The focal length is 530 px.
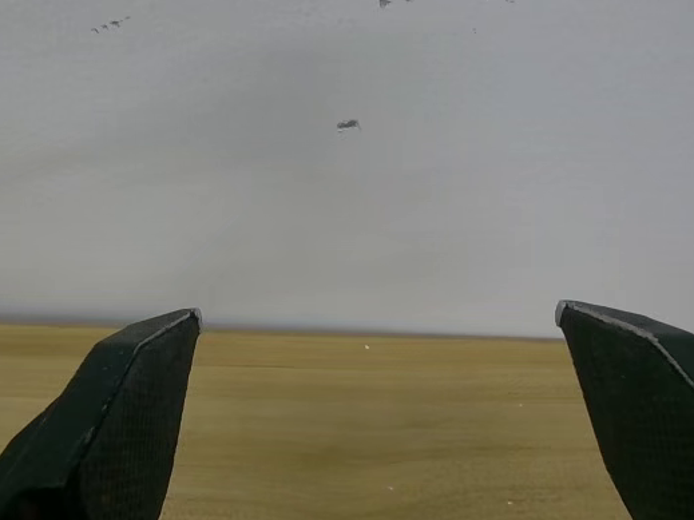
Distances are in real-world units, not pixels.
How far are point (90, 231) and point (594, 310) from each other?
181mm

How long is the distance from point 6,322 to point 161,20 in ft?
0.52

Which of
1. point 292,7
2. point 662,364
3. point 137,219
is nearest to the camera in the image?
point 662,364

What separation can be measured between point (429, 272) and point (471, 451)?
0.248 ft

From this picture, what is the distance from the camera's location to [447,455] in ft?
0.68

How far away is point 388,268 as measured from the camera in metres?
0.23

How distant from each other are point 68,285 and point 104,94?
9.4 centimetres

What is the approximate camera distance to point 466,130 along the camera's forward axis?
0.18 m

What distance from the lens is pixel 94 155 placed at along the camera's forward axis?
179mm

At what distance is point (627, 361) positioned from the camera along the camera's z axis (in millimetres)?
72

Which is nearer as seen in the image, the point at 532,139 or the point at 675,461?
the point at 675,461

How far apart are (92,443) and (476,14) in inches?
5.99

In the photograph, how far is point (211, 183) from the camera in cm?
19.1

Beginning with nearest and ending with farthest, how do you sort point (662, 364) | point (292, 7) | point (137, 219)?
point (662, 364) < point (292, 7) < point (137, 219)

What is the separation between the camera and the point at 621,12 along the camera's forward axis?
0.520 ft

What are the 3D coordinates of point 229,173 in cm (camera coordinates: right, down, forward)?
(-4.3, -3.1, 18.8)

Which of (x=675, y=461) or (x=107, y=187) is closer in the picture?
(x=675, y=461)

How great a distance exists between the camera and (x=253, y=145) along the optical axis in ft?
0.59

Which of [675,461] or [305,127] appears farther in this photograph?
[305,127]

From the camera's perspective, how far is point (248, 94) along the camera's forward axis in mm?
168

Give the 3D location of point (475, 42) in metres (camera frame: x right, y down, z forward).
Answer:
(0.039, -0.067, 0.162)

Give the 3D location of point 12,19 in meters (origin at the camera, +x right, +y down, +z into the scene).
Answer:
(-0.097, -0.070, 0.148)

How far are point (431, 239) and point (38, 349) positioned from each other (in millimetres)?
170
